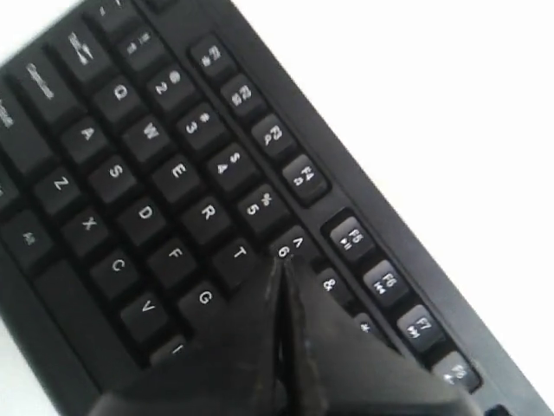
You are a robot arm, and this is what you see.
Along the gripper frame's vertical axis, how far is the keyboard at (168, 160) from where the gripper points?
Roughly 2.8cm up.
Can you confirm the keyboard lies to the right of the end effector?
No
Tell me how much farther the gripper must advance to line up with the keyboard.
Something like 5.4cm.
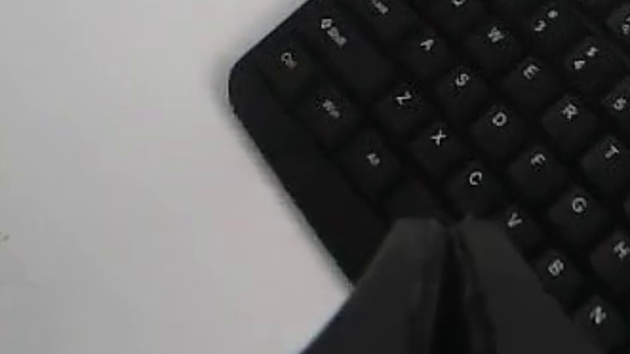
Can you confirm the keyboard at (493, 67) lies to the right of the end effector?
Yes
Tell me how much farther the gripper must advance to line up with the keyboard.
Something like 19.9cm.
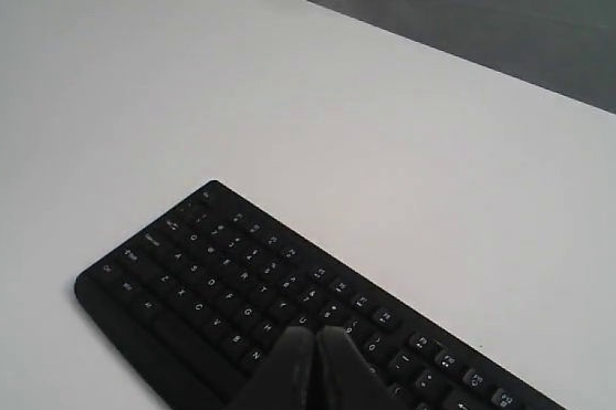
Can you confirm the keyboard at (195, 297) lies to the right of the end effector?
No
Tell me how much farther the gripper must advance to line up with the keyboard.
Something like 24.0cm.
